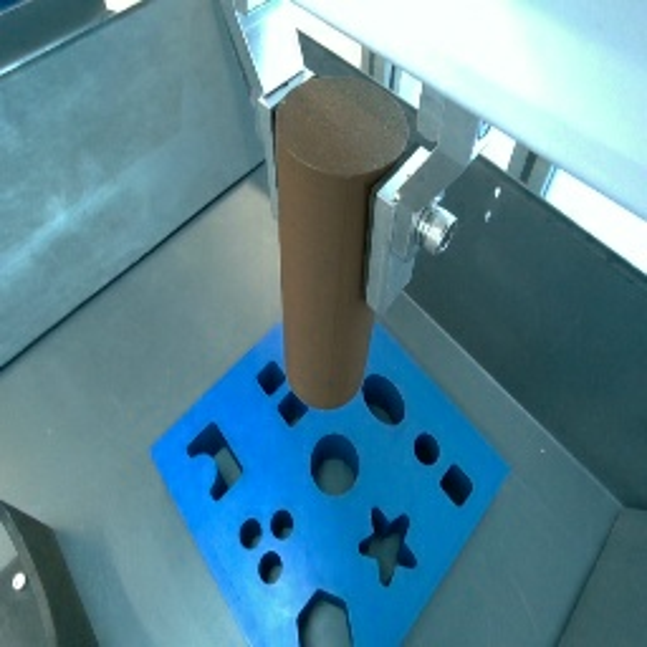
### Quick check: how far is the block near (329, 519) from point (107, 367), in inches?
11.5in

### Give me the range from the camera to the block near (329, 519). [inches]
12.8in

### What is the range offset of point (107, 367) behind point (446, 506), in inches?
4.8in

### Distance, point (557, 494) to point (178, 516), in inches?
14.4in

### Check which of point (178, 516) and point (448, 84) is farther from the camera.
point (178, 516)

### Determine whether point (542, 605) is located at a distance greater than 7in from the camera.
yes

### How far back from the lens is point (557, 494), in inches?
14.9in

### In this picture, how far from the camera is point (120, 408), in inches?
16.8in

